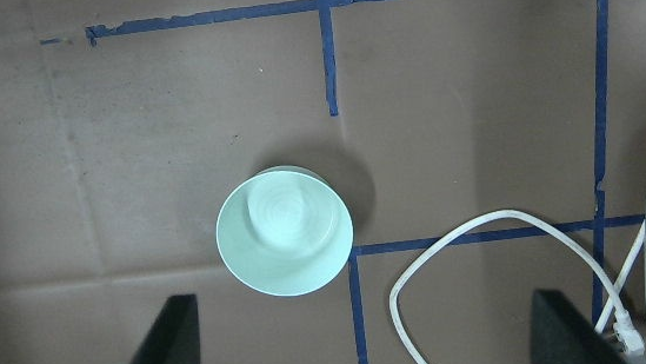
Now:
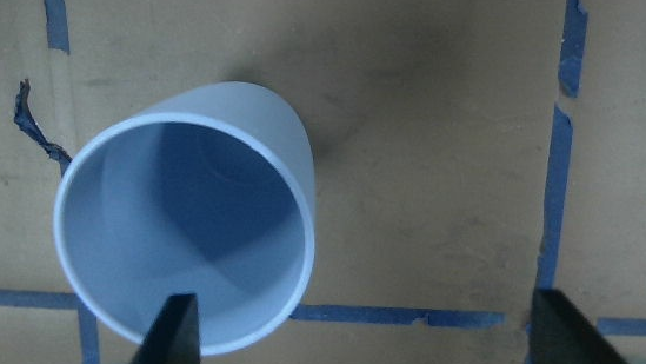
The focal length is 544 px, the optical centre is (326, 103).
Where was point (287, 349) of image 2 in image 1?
[451, 13]
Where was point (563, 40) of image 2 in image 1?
out of view
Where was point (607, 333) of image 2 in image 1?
out of view
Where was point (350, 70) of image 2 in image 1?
out of view
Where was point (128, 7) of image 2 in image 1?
out of view
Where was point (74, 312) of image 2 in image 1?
[316, 12]
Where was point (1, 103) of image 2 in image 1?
out of view
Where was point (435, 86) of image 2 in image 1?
out of view
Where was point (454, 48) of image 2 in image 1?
out of view
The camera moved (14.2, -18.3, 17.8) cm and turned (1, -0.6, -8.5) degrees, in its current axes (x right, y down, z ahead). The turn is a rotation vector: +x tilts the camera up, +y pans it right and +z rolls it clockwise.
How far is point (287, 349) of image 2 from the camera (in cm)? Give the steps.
Same point in image 1: (451, 13)
Lens distortion: small
With the camera's turn undone = (451, 13) rotated by (-1, 0.6, 8.5) degrees = (468, 42)
Shift in y = 42 - 349 = -307 px
Pixels from centre = 42 - 103 = -61 px
Depth = (focal length · move down - pixels from centre · move ahead) / shift = (544 · (-18.3) - (-61) · 17.8) / (-307) = (-9955.2 - (-1085.8)) / (-307) = -8869.4 / (-307) = 28.9 cm
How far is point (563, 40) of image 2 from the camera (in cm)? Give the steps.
Same point in image 1: out of view, so can't triangulate
Estimated depth ≈ 24.2 cm
